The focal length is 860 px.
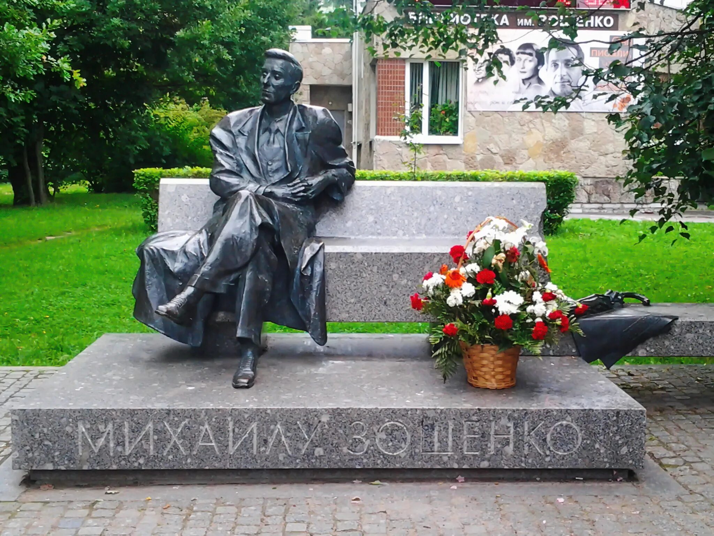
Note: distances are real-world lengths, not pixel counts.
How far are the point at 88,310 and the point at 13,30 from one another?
3.17 meters

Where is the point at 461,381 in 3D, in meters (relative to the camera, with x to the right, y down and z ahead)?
(0.54, 0.59, 4.46)

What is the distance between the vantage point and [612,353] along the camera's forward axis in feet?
16.8

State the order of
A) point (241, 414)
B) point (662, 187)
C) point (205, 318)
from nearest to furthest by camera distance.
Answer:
point (241, 414) → point (205, 318) → point (662, 187)

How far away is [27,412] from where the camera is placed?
3.88m

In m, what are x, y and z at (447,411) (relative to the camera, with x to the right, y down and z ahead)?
(0.42, 0.66, 3.95)

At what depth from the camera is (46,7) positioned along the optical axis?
427 inches

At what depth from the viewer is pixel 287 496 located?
3885mm

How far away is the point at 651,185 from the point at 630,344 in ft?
5.31

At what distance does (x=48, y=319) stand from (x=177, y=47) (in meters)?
11.5

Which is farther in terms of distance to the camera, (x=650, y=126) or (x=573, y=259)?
(x=573, y=259)

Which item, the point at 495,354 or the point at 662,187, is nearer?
the point at 495,354

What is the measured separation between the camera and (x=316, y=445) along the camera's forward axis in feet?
13.0

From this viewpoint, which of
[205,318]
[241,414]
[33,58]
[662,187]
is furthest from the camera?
[33,58]

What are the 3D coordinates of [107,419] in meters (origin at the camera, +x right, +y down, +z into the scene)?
(-1.14, 0.69, 3.92)

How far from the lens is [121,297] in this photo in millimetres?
8688

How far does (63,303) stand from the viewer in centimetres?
839

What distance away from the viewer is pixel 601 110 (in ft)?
61.1

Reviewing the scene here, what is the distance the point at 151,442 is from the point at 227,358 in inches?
43.9

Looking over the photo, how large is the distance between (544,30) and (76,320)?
470 centimetres

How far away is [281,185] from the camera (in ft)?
17.5

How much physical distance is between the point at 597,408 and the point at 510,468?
1.63 ft
